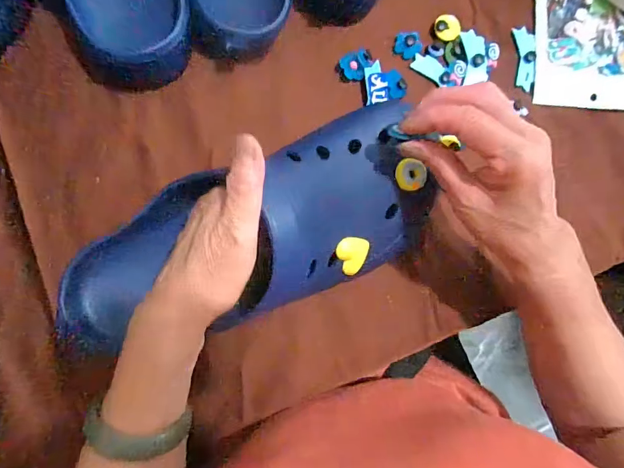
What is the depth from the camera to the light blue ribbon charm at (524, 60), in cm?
40.1
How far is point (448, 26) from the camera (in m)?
0.38
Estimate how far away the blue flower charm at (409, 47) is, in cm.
38.2
